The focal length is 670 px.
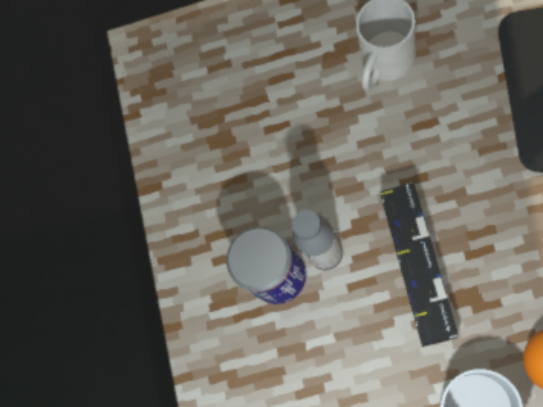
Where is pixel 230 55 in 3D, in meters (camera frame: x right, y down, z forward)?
(-0.055, -0.202, 0.955)

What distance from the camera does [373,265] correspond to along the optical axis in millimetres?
826

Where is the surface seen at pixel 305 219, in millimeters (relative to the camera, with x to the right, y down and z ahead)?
(36, 17, 711)

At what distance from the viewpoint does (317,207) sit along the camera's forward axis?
2.835ft

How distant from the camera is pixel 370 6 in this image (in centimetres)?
84.7

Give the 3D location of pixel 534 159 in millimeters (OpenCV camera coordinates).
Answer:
(324, -54, 809)

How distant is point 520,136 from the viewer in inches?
32.33

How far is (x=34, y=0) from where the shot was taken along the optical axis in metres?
1.955

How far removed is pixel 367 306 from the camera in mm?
813

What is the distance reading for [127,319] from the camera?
163.0 centimetres

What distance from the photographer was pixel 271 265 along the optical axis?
74.1 centimetres

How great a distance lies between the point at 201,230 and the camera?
89.0cm
